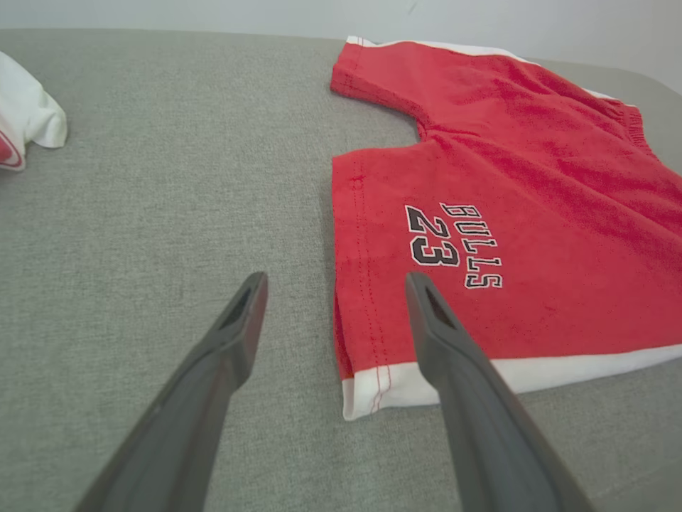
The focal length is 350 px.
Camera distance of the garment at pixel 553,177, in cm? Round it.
24 cm.

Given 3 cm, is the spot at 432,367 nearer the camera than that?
No.

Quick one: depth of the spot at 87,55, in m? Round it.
0.26 m.

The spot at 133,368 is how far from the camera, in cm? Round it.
14 cm.

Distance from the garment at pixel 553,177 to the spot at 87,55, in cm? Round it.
37 cm.

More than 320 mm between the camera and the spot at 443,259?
No.

